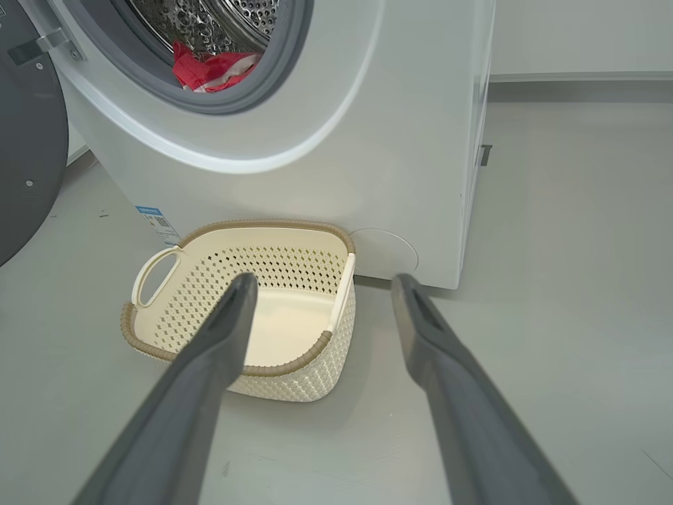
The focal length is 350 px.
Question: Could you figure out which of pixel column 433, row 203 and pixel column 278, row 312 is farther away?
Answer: pixel column 278, row 312

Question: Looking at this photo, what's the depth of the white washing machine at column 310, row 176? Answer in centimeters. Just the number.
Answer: 39.7

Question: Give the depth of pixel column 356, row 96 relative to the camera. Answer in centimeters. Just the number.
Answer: 30.7

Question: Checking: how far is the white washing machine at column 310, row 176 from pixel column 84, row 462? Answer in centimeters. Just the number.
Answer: 47.4

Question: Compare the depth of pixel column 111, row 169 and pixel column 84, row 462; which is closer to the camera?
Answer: pixel column 84, row 462

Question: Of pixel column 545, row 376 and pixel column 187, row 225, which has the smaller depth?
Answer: pixel column 545, row 376

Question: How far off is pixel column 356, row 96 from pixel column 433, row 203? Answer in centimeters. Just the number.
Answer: 13.7

